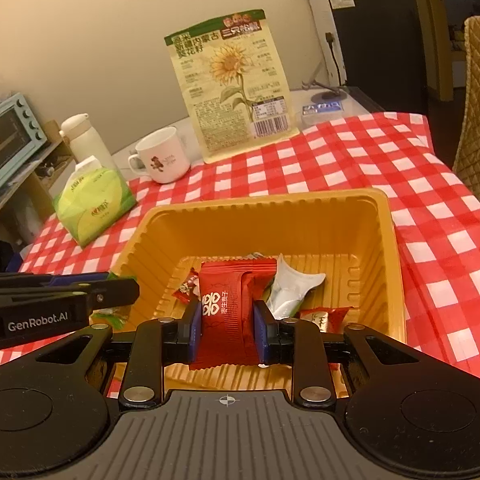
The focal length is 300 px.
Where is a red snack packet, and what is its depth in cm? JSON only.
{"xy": [228, 311], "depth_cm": 13.4}
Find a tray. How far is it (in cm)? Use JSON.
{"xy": [267, 214], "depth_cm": 31.1}
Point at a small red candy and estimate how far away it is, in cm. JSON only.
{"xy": [187, 288], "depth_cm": 31.5}
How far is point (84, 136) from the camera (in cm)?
53.5
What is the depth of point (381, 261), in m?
0.215
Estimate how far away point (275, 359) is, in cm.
9.3
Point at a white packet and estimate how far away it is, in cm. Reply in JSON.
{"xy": [292, 286], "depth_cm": 27.3}
